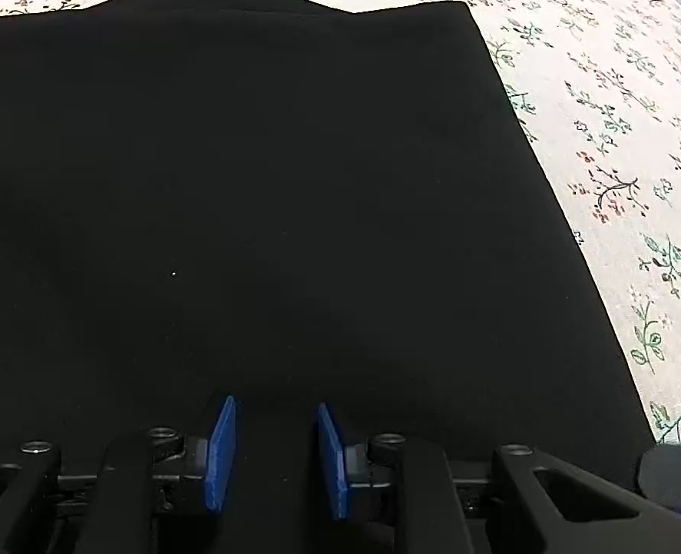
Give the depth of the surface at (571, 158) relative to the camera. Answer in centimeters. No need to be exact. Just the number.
27
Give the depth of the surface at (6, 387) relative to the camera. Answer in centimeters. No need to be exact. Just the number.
13
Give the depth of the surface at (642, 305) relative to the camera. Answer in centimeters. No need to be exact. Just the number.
22
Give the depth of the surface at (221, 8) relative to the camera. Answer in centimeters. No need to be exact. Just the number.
25
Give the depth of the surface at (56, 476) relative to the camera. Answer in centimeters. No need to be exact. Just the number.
9
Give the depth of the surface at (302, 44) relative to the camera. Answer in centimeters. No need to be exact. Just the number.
25
